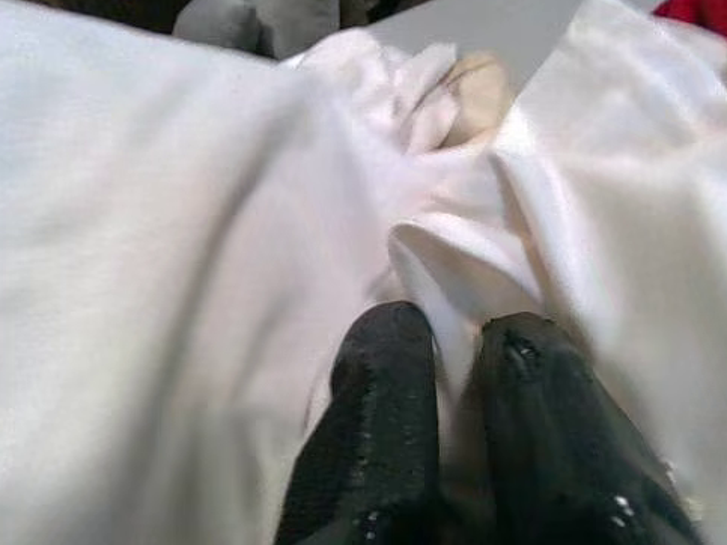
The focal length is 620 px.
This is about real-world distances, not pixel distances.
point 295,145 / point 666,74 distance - 0.080 m
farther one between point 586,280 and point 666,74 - point 666,74
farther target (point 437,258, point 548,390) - point 437,258
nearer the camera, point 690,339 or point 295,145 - point 690,339
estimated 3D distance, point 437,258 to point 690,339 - 0.040 m
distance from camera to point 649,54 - 0.126 m
